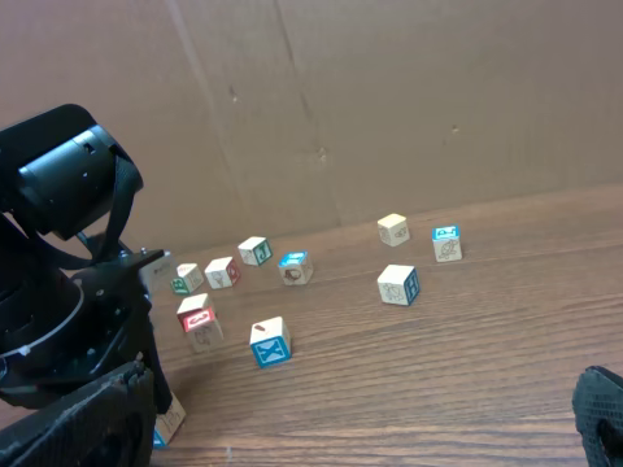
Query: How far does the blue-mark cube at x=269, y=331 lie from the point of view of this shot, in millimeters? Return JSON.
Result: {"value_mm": 397}
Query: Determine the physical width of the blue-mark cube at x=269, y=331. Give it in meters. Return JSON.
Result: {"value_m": 0.04}
